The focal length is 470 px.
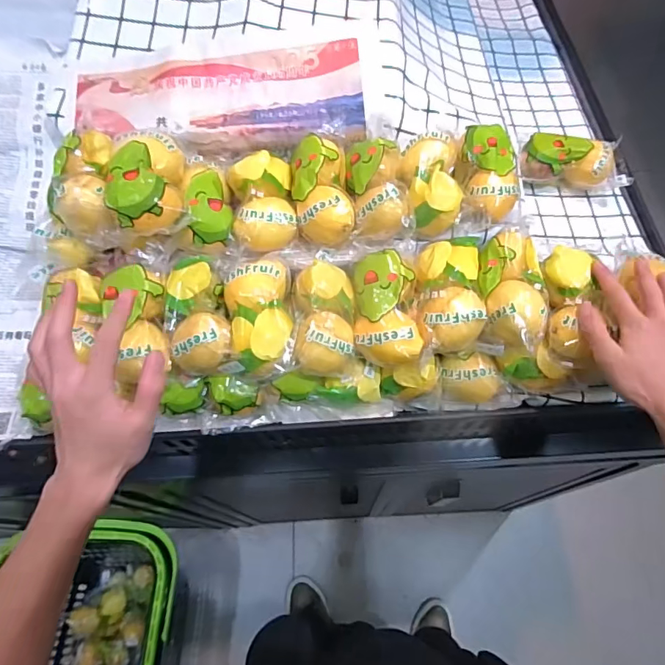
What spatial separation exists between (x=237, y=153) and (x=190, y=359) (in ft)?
0.870

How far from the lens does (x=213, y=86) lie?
0.570 metres

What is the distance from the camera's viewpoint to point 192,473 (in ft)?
3.397

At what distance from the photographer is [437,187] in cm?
51.2

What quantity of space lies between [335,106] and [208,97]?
0.156 metres

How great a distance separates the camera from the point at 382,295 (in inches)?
19.41

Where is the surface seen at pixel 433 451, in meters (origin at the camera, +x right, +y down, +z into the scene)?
(0.219, 0.256, 1.010)

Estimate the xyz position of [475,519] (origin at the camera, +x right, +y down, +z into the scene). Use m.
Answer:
(0.420, 0.546, 1.374)

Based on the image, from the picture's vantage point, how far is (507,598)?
1.290 m

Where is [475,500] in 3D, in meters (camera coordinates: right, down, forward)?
(0.348, 0.406, 1.136)

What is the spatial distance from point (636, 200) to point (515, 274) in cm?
34.2

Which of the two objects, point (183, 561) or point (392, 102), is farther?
point (183, 561)

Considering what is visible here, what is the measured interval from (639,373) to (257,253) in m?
0.402

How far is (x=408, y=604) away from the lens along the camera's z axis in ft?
4.243

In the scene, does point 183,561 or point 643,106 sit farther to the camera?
point 643,106

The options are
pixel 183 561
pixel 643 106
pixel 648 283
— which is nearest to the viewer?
pixel 648 283

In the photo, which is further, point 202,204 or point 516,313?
point 202,204

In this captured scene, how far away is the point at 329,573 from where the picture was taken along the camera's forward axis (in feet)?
4.432

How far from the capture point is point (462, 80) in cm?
66.1

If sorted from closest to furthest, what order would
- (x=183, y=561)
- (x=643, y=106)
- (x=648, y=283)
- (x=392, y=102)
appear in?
(x=648, y=283) < (x=392, y=102) < (x=183, y=561) < (x=643, y=106)

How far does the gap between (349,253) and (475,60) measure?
1.366 feet

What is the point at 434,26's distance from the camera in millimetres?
702

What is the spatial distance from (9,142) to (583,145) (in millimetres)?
768
